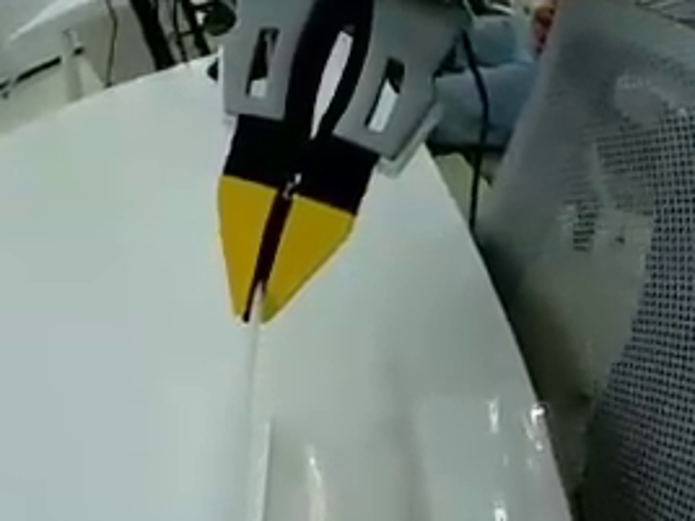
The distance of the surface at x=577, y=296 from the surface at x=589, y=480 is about 9.0 cm.
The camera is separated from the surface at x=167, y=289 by 35.7 cm.
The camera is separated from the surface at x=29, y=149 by 64.4 cm.
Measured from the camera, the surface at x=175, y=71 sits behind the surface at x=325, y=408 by 46.1 cm.
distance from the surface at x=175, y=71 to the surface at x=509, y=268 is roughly 59.3 cm
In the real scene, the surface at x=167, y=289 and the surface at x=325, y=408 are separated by 15.4 cm, point to point.
